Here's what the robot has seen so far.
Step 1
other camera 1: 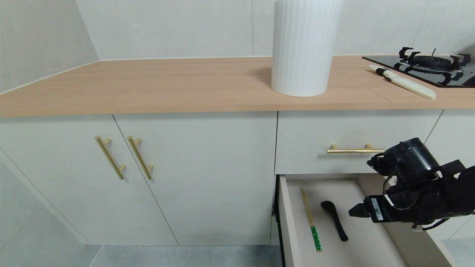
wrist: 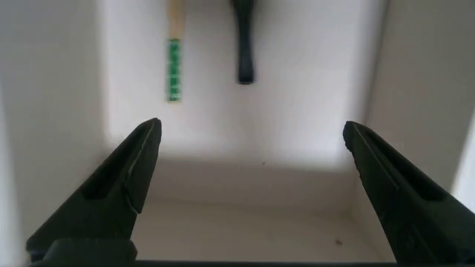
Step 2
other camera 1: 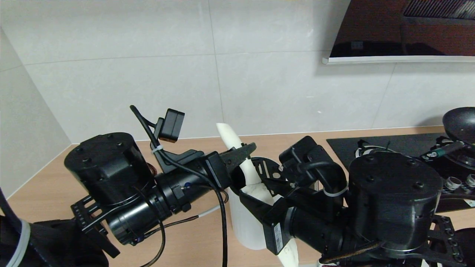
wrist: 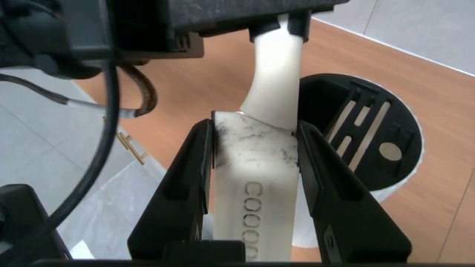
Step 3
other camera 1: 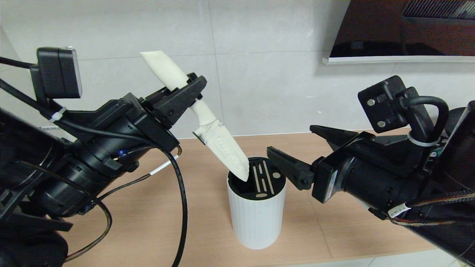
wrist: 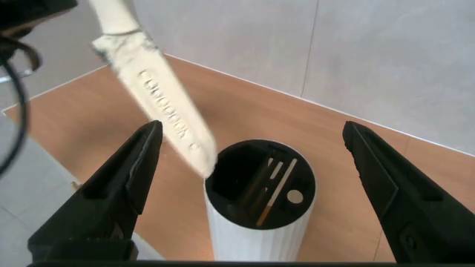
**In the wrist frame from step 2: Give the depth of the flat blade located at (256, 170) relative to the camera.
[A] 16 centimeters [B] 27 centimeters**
[A] 16 centimeters

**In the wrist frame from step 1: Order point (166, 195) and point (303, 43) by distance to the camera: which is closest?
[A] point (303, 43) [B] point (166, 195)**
[A] point (303, 43)

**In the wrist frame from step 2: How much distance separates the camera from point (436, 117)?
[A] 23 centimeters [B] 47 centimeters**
[B] 47 centimeters

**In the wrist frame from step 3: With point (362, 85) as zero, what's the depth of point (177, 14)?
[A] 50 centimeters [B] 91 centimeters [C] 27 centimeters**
[C] 27 centimeters

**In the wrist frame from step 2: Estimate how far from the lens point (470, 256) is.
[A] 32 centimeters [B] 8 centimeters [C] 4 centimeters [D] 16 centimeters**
[A] 32 centimeters

